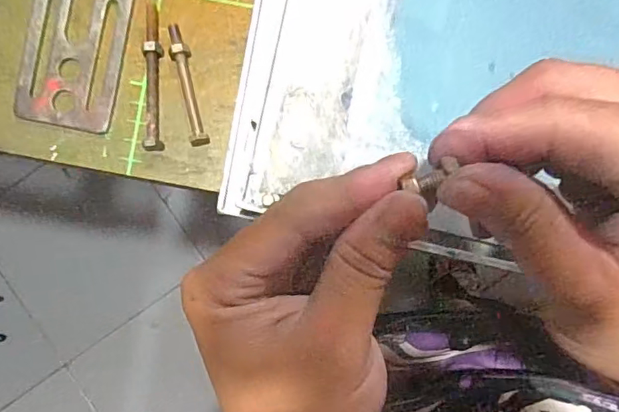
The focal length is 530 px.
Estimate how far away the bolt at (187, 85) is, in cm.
27.9
